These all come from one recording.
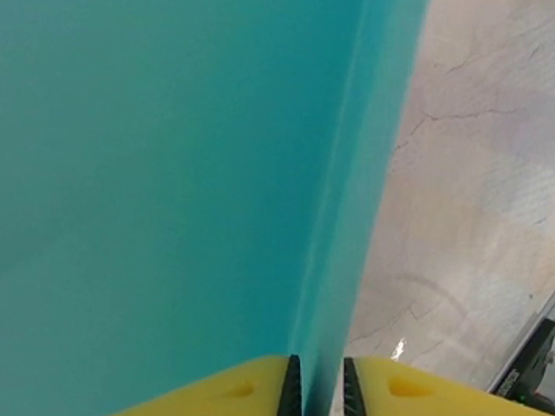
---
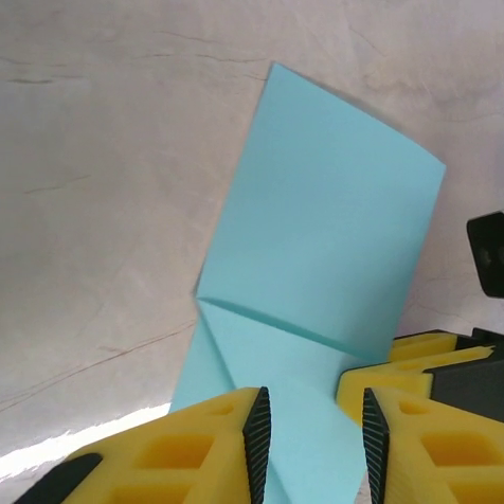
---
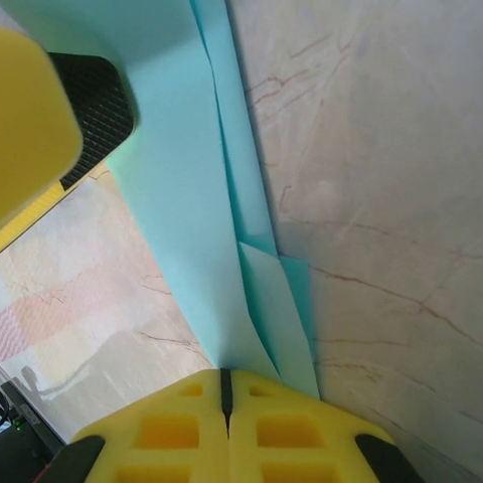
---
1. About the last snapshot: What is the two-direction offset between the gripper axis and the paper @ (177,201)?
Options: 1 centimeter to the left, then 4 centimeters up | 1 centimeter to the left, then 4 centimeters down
1 centimeter to the left, then 4 centimeters up
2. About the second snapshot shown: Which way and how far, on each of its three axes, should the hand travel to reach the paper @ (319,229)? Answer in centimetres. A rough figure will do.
0 centimeters to the right, then 0 centimeters up, then 10 centimeters forward
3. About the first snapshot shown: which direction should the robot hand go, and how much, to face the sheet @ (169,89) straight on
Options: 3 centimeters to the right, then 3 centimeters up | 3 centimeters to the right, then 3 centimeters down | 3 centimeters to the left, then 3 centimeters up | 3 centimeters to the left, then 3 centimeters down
3 centimeters to the left, then 3 centimeters up
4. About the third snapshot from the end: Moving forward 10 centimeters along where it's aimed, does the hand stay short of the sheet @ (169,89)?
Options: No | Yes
No
